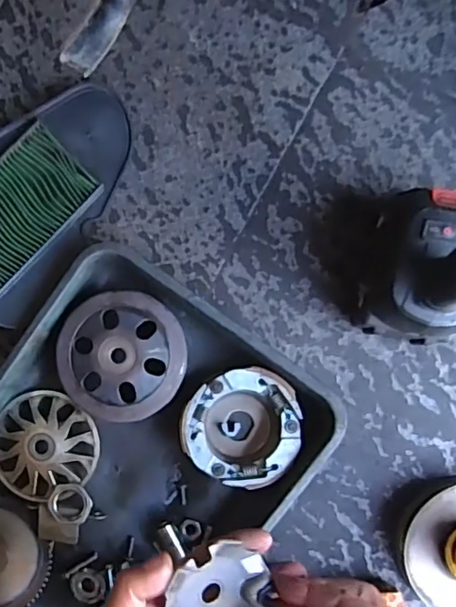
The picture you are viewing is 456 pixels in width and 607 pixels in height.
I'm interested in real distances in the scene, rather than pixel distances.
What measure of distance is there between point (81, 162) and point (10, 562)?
371mm

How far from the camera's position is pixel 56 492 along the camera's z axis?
1.578ft

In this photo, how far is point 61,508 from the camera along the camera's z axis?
47.8cm

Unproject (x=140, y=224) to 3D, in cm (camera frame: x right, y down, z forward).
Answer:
(-8.8, -6.7, 54.1)

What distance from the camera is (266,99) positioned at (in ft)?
1.838

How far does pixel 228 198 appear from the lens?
54.9 centimetres

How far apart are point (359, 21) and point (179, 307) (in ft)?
0.931

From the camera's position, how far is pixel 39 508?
0.481 m

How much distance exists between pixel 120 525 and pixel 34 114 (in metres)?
0.385

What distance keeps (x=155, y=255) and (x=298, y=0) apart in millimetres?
245

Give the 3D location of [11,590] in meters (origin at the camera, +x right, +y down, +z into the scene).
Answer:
(-0.201, 0.267, 0.451)

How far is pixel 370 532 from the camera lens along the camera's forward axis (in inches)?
20.60

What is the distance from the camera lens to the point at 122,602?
29.7cm

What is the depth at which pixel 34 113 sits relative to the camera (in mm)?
519

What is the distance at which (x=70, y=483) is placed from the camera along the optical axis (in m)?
0.485

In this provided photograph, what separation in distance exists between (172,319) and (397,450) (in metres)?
0.237

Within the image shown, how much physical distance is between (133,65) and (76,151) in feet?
0.330

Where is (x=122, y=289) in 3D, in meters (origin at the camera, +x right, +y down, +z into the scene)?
(-0.101, -0.008, 0.514)
